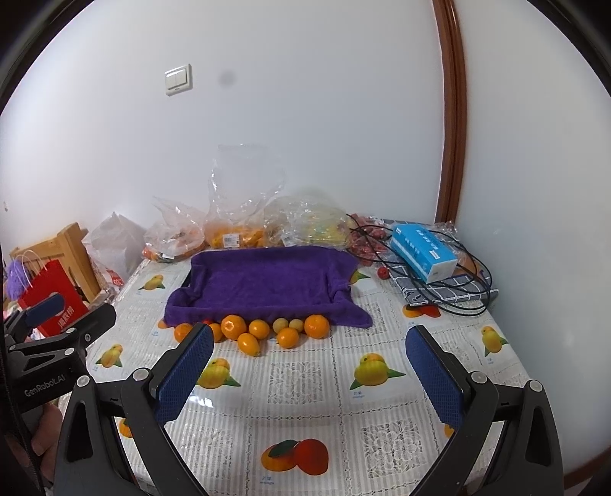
Next: depth of point (196, 281) minus depth of point (263, 422). (in inches) Round it. -> ~9 inches.
Is point (347, 412) more than 6 inches from where the picture was taken? -> Yes.
Taking 8.6 inches as the threshold, is point (123, 300) beyond it from the camera? -> Yes.
How far does point (336, 126) lie from the point of view of this shot (inches)? Round it. -> ~22 inches.
Where along the depth axis is point (118, 336), counting from the camera (inches)? Round it. -> ~14 inches.
